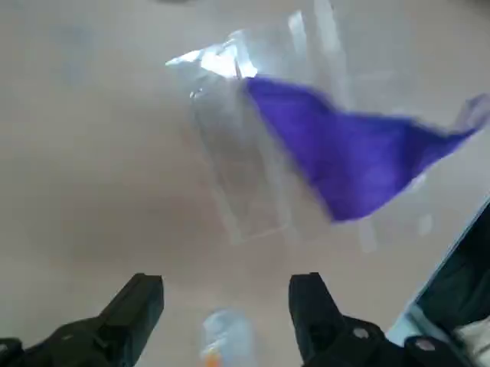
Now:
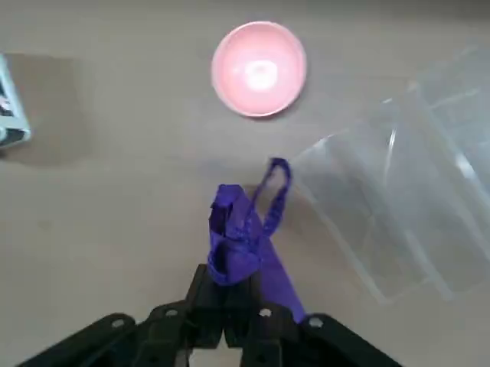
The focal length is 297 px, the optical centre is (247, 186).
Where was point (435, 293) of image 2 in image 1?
[282, 246]
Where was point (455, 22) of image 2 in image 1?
out of view
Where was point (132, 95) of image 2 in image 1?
out of view
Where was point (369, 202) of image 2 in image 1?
[245, 140]
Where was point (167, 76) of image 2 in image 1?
out of view
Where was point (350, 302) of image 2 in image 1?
[200, 240]
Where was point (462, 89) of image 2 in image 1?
[366, 49]
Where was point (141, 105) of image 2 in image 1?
out of view
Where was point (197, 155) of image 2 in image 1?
[48, 18]
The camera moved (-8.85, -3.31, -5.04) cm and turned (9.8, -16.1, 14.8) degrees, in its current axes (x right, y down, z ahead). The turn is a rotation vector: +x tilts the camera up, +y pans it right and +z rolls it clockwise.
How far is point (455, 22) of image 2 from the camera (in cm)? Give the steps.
In image 1: out of view, so can't triangulate
Depth ≈ 44.1 cm
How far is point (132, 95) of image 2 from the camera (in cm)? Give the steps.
In image 1: out of view, so can't triangulate
Depth ≈ 51.5 cm
